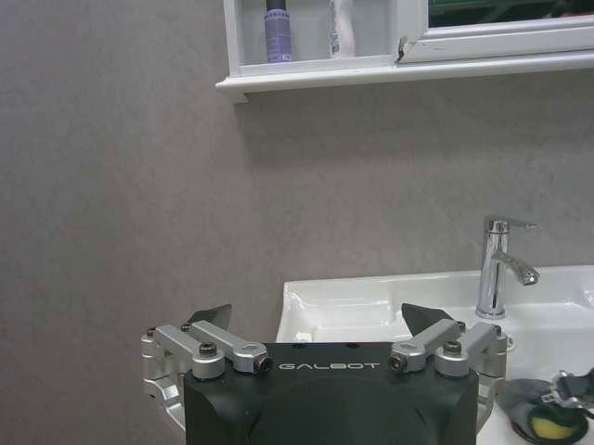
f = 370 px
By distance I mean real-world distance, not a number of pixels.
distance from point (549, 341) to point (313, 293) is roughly 42.3 centimeters
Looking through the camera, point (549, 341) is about 62.6 centimeters away.
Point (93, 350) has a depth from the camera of 80.2 centimeters.
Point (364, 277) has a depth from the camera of 74.2 centimeters.
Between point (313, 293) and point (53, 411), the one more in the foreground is point (313, 293).
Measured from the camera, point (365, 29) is 67.9 centimeters away.
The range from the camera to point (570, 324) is 64.0 centimeters.
